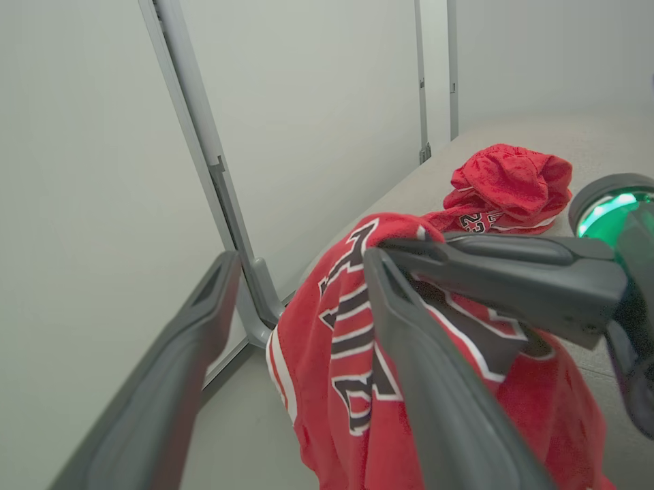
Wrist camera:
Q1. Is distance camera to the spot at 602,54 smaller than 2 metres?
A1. Yes

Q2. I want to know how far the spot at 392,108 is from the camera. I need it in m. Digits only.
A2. 1.24

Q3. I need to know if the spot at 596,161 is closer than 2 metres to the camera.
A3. Yes

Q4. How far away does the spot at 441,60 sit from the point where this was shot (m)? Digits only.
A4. 1.34

